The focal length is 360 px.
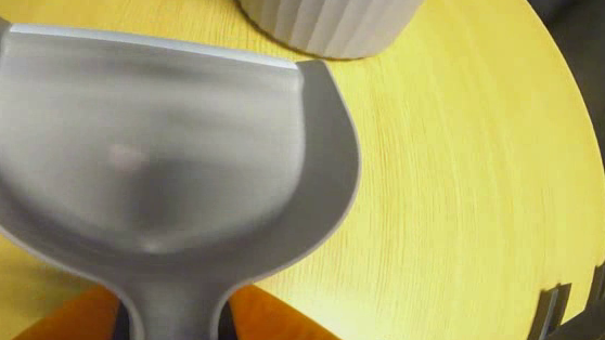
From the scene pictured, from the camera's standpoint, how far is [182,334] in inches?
4.13

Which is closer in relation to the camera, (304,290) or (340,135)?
(340,135)

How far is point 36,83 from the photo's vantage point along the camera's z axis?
0.139 meters

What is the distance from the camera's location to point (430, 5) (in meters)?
0.398

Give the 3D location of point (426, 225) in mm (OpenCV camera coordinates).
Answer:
(111, 55, 286)

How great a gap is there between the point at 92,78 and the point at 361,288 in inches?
9.79

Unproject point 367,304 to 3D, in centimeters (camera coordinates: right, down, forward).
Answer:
(5.9, 11.7, 25.2)

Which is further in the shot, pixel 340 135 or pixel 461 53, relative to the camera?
pixel 461 53

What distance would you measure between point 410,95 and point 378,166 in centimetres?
9.4

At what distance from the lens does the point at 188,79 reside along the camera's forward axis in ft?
0.581

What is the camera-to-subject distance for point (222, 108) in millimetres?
186

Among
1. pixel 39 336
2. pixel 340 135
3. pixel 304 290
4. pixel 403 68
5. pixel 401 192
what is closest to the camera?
pixel 39 336

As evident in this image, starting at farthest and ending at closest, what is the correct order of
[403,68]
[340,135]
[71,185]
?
[403,68]
[340,135]
[71,185]

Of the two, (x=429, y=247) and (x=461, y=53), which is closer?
(x=429, y=247)

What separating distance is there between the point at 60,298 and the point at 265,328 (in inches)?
6.92

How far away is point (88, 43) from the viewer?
146 mm

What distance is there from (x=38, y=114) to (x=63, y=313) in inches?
4.71

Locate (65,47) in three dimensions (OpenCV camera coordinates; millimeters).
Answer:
(-123, -75, 142)

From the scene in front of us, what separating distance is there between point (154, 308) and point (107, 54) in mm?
147

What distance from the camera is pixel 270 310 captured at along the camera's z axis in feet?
0.393

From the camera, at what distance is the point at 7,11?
0.833 feet

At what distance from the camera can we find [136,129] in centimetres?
16.6

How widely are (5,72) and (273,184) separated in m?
0.167
